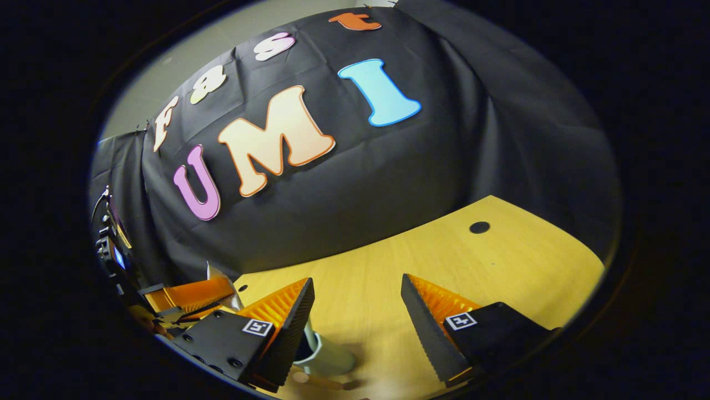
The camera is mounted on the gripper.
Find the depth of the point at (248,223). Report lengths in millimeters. 587 mm, roughly.
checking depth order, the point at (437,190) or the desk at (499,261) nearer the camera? Pretty sure it's the desk at (499,261).
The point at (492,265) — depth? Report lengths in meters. Maybe 0.222 m.
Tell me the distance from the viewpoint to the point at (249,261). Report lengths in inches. Roughly 25.2 in.
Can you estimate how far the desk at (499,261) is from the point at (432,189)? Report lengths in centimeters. Around 33.0 cm.
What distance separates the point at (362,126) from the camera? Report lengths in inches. That's 19.3 in.
